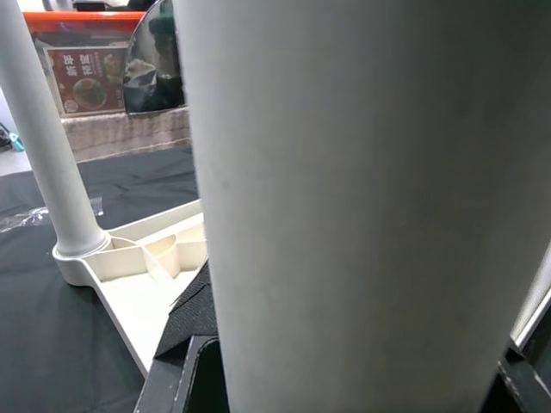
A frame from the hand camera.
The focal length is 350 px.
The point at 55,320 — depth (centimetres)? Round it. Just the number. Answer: 31
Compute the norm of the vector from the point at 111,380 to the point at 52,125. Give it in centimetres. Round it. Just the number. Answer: 21
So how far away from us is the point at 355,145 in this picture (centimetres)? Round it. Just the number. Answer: 4
